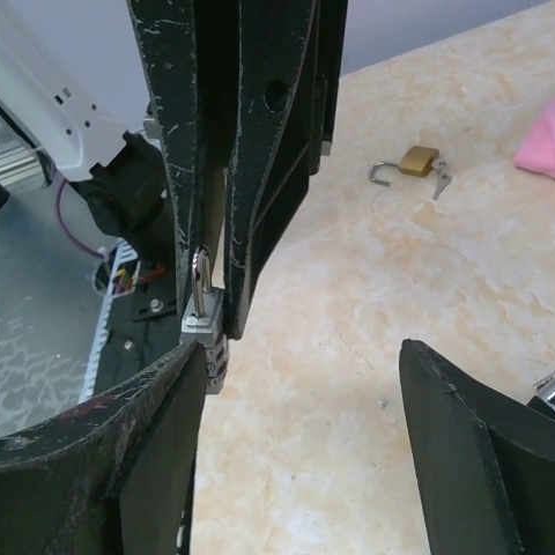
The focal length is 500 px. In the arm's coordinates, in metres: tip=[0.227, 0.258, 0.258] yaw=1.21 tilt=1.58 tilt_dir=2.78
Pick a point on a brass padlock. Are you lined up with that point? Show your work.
Brass padlock: pixel (419, 156)
Going straight down, the gripper lands at: (420, 544)
Error right in the image ≈ 0.053 m
Error up in the image ≈ 0.375 m
Image right, in the arm's axes = (cos(yaw), sin(yaw)) = (cos(1.21), sin(1.21)) = (0.353, 0.936)
Image up, in the arm's axes = (-sin(yaw), cos(yaw)) = (-0.936, 0.353)
Move = error right * image right + error up * image up = 0.053 * (0.353, 0.936) + 0.375 * (-0.936, 0.353) = (-0.332, 0.182) m
Goal = tip + move = (0.227, 0.258) + (-0.332, 0.182) = (-0.105, 0.440) m
Distance to move = sqrt((-0.332)^2 + 0.182^2) = 0.379 m
Lined up (within 0.02 m)? 0.379 >= 0.02, so no
